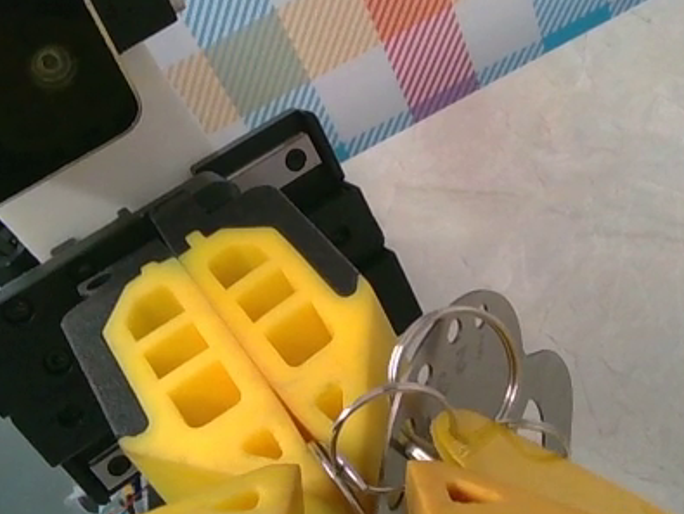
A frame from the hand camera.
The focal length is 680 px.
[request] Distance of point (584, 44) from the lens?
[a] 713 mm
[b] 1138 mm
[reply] [a]
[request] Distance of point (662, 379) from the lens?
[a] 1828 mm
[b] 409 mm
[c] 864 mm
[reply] [b]
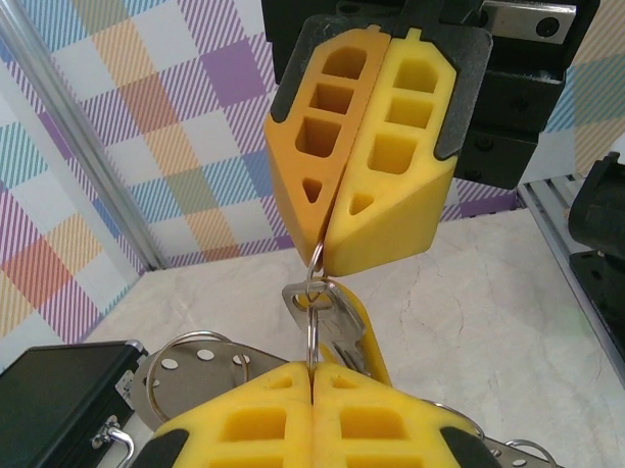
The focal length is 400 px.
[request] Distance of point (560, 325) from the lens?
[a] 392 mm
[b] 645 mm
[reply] [a]
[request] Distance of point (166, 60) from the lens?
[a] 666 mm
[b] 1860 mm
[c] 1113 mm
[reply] [a]
